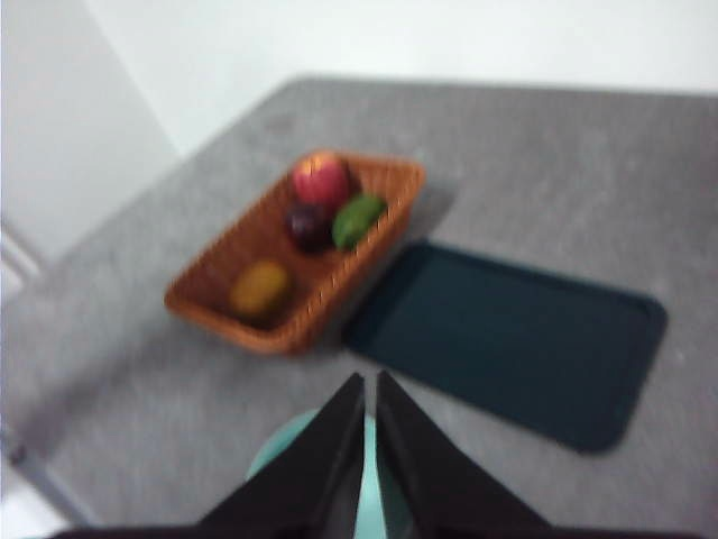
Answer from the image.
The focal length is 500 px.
Give the pixel coordinates of the small orange-brown fruit. Answer 'unknown' if you can't see it.
<260, 288>
Give a pixel on a brown woven basket, and its distance along the optical axis in inches. Answer 'unknown' if you can't see it.
<298, 321>, 18.5 inches
Along the viewing direction, how far away is the flat dark tray at <509, 343>? Answer 'unknown' if you can't see it.
18.1 inches.
